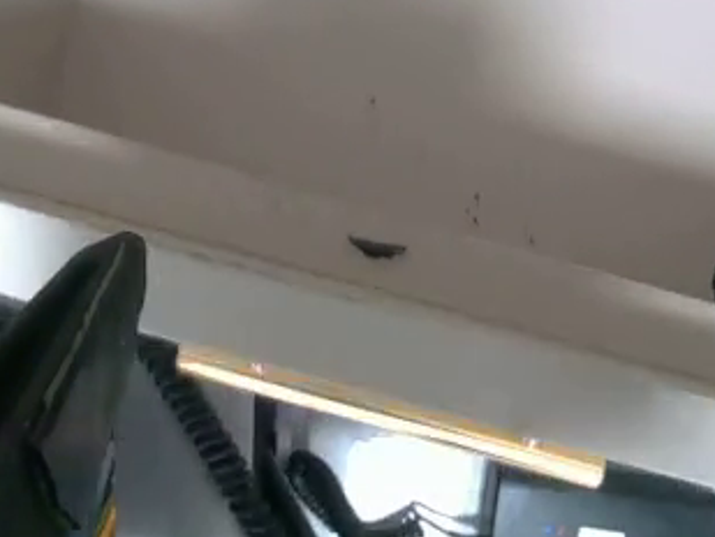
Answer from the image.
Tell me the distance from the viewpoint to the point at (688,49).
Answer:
about 29.3 cm
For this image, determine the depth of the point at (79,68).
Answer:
about 29.9 cm
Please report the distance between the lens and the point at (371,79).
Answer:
about 30.0 cm
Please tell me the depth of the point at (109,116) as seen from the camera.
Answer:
about 30.1 cm
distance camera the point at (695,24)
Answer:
about 29.3 cm
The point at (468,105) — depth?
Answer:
about 29.8 cm
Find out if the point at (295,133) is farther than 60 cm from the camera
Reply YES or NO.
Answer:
NO
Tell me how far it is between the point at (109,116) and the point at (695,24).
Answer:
about 23.2 cm
